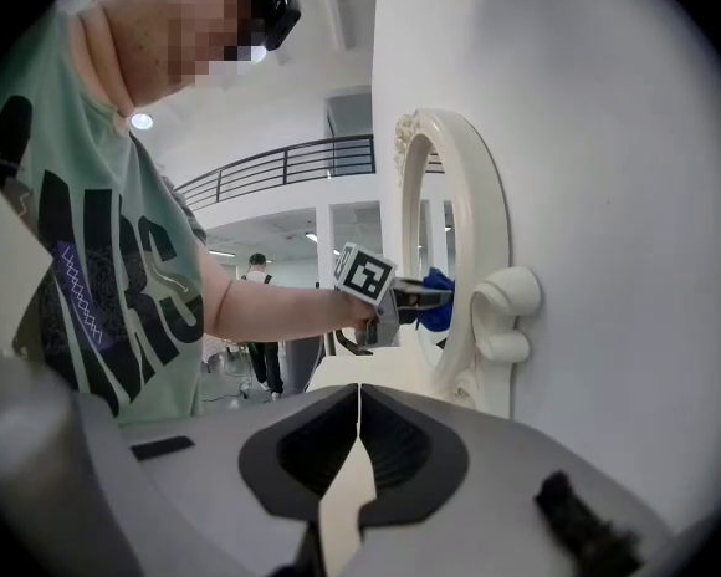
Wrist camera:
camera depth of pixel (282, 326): 30.7 centimetres
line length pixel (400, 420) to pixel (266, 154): 377.5 centimetres
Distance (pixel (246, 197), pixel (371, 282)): 338.3 centimetres
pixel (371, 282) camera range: 25.1 centimetres
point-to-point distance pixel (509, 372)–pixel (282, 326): 32.5 centimetres
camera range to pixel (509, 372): 15.2 centimetres
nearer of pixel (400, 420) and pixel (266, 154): pixel (400, 420)
